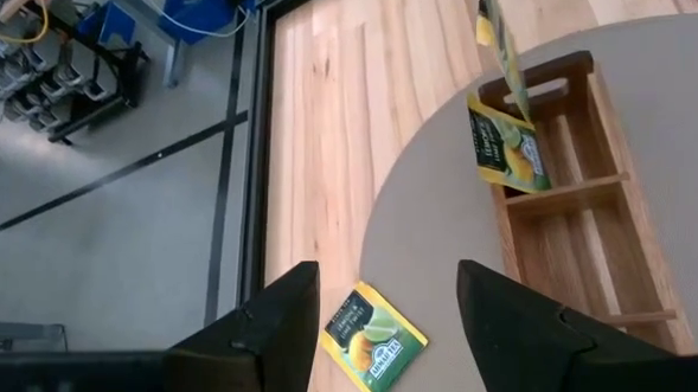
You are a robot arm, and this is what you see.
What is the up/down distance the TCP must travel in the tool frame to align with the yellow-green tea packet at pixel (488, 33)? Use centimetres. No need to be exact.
up by 7 cm
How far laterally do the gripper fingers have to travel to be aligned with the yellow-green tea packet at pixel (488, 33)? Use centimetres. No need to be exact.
right by 4 cm
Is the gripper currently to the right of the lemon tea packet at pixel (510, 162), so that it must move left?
no
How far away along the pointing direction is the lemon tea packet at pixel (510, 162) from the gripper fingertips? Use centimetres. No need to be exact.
approximately 15 cm
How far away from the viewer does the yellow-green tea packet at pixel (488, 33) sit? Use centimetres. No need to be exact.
approximately 15 cm
